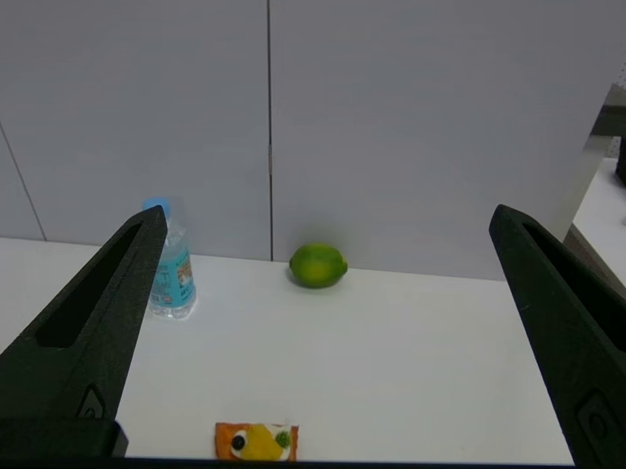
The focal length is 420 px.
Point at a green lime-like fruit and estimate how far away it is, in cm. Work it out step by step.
Location: (317, 261)
Endpoints: (299, 249), (335, 282)
Size in pixels = sqrt((335 - 299)^2 + (282 - 249)^2) = 49 px
Real size: about 7.2 cm
Depth = focal length * real size / size in pixels = 420 * 7.2 / 49 = 61.7 cm
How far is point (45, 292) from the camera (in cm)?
62.8
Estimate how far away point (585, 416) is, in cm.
7.5
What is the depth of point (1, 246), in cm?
71.7
